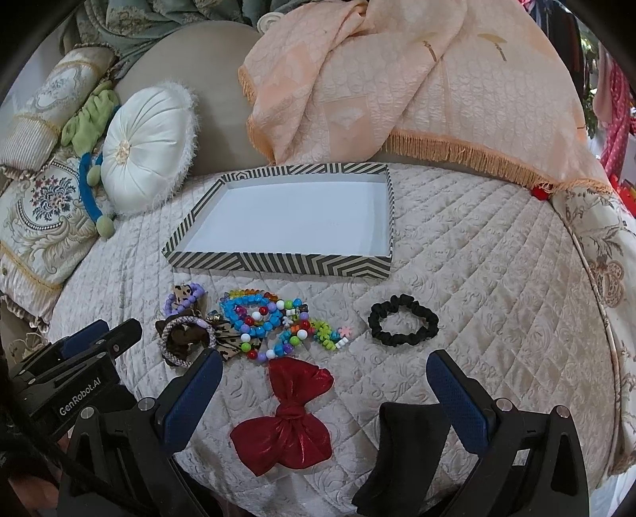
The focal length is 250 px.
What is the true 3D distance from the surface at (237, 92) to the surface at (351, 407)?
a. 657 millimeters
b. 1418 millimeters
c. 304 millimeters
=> a
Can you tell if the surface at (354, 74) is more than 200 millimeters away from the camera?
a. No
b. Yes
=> b
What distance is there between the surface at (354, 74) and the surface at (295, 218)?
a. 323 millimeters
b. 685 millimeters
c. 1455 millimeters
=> a
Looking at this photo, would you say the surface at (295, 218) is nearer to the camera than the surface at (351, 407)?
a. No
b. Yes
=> a
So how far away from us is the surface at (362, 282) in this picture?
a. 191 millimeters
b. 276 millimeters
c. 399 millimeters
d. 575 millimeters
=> b
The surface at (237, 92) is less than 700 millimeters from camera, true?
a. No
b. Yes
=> b
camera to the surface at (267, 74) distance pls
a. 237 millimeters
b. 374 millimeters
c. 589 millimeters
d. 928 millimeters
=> b
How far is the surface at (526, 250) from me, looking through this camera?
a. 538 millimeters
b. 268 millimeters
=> b
